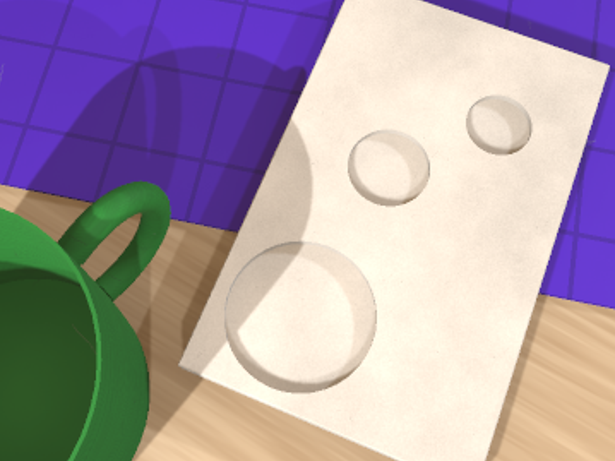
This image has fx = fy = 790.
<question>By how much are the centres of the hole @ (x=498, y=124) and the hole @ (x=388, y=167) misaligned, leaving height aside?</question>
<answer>4.6 centimeters</answer>
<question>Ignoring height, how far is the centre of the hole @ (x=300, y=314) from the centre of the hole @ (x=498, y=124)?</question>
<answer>10.6 centimeters</answer>
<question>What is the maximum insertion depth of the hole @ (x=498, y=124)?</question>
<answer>0.4 centimeters</answer>
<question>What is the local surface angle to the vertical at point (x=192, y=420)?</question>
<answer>90 degrees</answer>
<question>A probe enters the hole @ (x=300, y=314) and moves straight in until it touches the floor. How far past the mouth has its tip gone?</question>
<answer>0.4 centimeters</answer>
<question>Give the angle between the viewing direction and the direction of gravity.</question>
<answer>17 degrees</answer>
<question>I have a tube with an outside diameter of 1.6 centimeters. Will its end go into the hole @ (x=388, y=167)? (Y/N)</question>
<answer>Y</answer>
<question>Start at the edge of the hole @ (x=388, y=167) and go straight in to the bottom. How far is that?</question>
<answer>0.4 centimeters</answer>
